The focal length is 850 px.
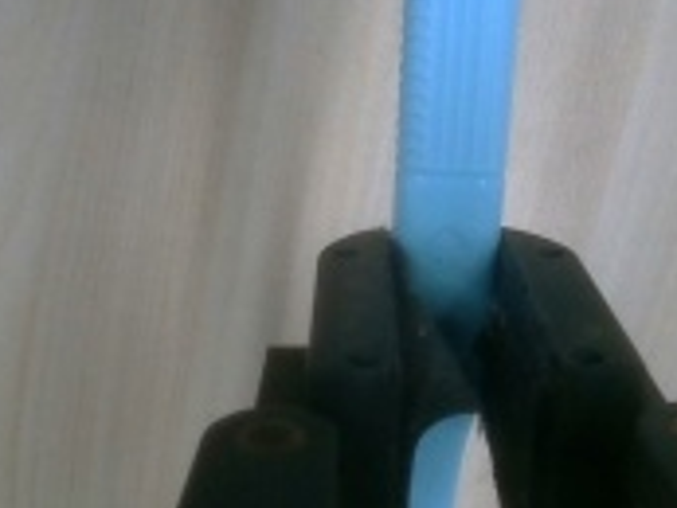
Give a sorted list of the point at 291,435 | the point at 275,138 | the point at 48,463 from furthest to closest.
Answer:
the point at 48,463 > the point at 275,138 > the point at 291,435

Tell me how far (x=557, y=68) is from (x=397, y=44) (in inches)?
1.33

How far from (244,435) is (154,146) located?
0.118 m

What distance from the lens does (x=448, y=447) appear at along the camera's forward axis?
0.305 feet

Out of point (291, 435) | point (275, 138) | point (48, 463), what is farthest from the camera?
point (48, 463)

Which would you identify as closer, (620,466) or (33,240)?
(620,466)

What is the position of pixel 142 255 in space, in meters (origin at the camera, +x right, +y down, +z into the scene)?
(-0.042, 0.000, 0.183)

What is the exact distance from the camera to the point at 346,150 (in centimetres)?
17.8

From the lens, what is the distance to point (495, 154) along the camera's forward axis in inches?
3.19

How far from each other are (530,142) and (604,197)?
0.070ft

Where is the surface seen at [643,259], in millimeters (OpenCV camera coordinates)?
(69, 1, 189)

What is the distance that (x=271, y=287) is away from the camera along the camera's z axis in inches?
7.36

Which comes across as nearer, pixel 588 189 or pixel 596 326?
pixel 596 326

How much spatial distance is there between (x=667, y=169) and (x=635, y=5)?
3.6 centimetres

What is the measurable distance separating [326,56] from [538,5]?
0.044 meters

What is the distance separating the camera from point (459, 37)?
0.251 feet

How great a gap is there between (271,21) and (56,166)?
0.053 meters

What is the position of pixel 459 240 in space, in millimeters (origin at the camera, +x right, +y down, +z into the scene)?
(12, -1, 83)

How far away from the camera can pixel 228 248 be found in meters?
0.184

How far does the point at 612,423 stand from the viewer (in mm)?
69

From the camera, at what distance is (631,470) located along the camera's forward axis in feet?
0.225

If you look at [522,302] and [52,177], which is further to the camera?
[52,177]

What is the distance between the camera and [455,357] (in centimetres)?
8.8
